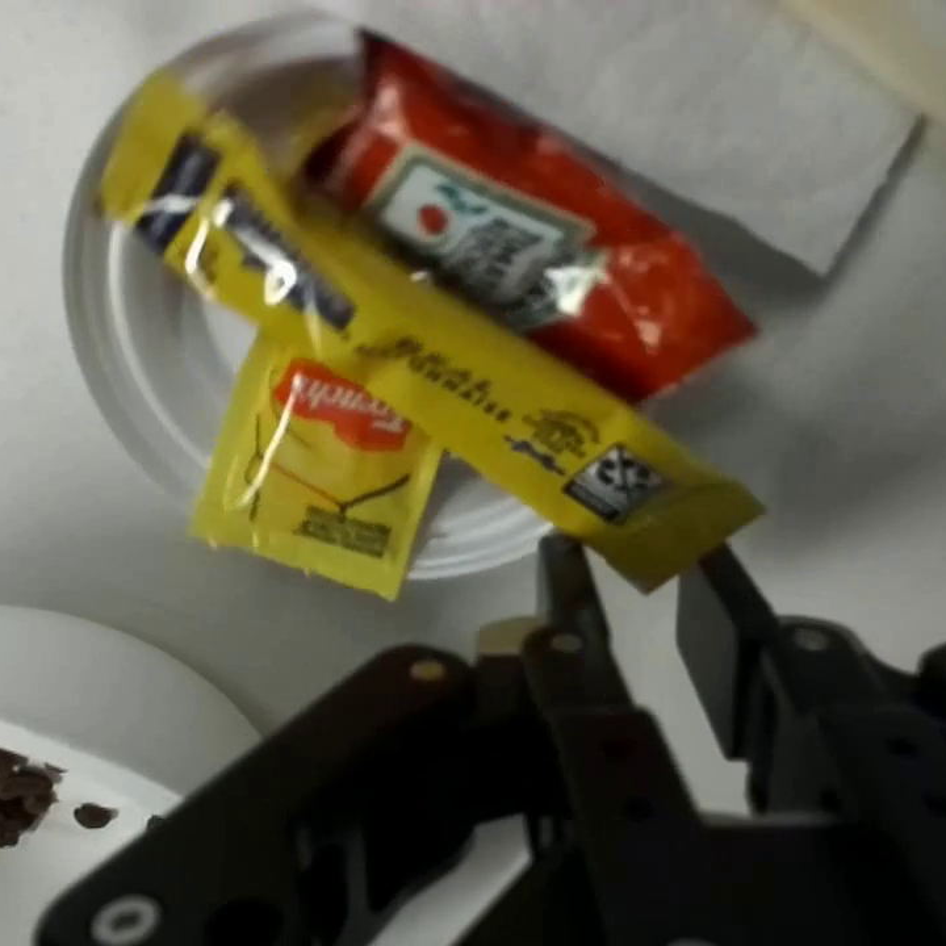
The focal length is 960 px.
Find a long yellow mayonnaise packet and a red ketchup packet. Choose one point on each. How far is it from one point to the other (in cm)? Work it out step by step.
Long yellow mayonnaise packet: at (285, 264), depth ≈ 12.8 cm
Red ketchup packet: at (467, 181), depth ≈ 13.0 cm
Gap across the image ≈ 2.7 cm
Depth gap = 13.0 - 12.8 = 0.2 cm
Distance = √(gap across the image² + depth gap²) = √(2.7² + 0.2²) = 2.7 cm
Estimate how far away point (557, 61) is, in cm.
12.7
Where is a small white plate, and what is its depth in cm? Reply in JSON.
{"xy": [163, 343], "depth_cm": 17.0}
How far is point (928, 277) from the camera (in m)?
0.151
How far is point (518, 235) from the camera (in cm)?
13.3
